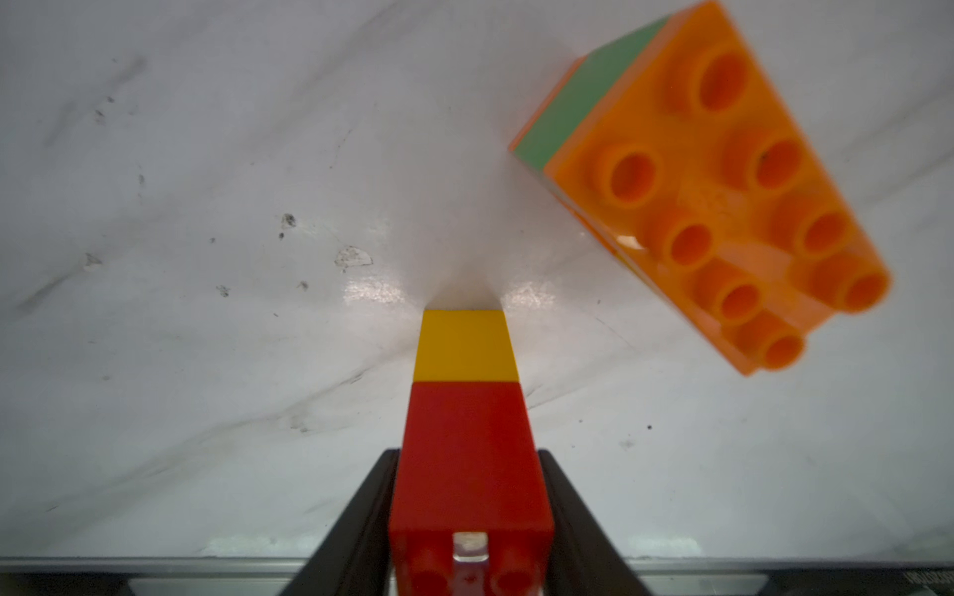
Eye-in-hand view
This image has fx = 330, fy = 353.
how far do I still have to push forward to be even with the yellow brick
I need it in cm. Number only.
2.5
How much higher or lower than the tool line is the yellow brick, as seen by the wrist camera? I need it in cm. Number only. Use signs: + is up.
2.3
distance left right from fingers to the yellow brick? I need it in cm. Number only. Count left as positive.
0.1
